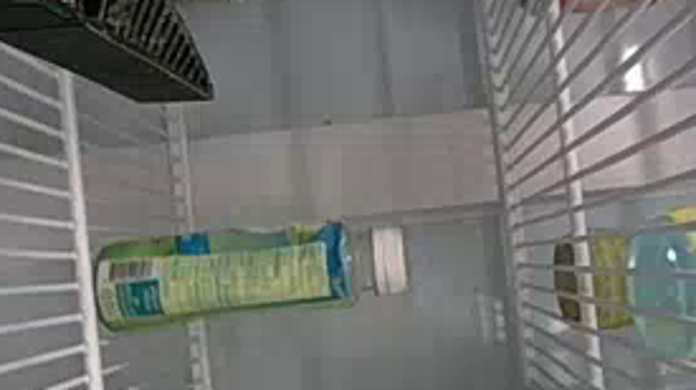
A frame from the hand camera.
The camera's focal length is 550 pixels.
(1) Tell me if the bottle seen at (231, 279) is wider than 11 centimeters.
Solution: No.
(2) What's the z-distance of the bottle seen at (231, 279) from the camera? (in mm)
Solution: It's 309 millimeters away.
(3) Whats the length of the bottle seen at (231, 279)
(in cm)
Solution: My estimate is 17.5 centimeters.
